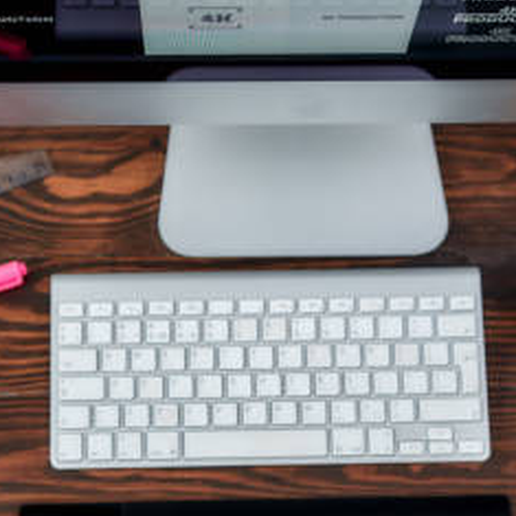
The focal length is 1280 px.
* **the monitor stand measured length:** 19cm
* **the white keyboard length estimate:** 28cm
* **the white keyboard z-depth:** 84cm
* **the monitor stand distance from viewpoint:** 87cm
